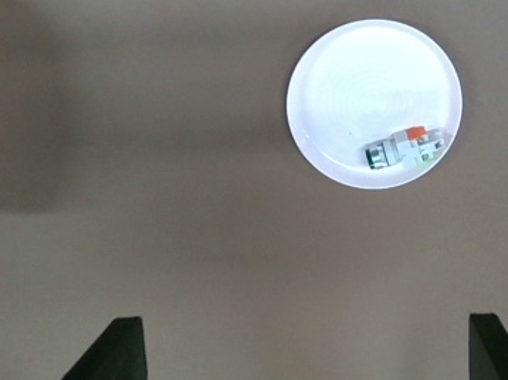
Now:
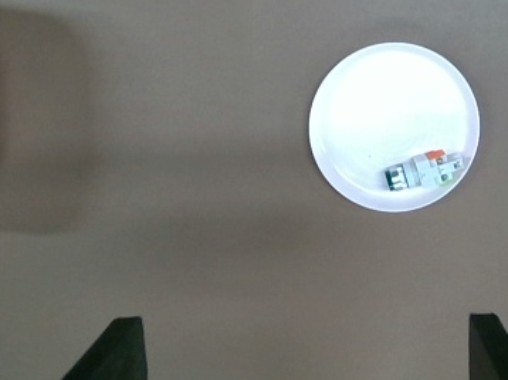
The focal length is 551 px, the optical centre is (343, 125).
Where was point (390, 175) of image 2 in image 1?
[371, 154]
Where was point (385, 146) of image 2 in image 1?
[365, 123]
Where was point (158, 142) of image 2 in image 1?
[133, 123]
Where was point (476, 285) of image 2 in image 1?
[456, 254]
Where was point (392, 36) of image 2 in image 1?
[370, 10]
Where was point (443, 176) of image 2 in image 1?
[424, 156]
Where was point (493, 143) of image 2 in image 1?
[475, 119]
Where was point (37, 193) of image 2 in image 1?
[16, 175]
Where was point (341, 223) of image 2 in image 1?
[322, 198]
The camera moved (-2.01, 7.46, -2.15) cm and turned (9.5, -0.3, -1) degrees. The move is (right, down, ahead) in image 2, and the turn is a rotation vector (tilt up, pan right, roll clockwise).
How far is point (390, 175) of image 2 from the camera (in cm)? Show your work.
In image 1: (371, 154)
Lens distortion: small
With the camera's turn undone = (371, 154) rotated by (-9.5, 0.3, 1) degrees = (373, 248)
Shift in y = 248 - 175 = 73 px
Pixels from centre = 248 - 125 = 123 px
Depth = (focal length × move down - pixels from centre × move ahead) / shift = (551 × 7.46 - 123 × (-2.15)) / 73 = (4110.46 - (-264.45)) / 73 = 4374.91 / 73 = 59.9 cm
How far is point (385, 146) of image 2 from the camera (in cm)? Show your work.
In image 1: (365, 123)
Lens distortion: small
With the camera's turn undone = (365, 123) rotated by (-9.5, 0.3, 1) degrees = (367, 216)
Shift in y = 216 - 146 = 70 px
Pixels from centre = 216 - 125 = 91 px
Depth = (focal length × move down - pixels from centre × move ahead) / shift = (551 × 7.46 - 91 × (-2.15)) / 70 = (4110.46 - (-195.65)) / 70 = 4306.11 / 70 = 61.5 cm
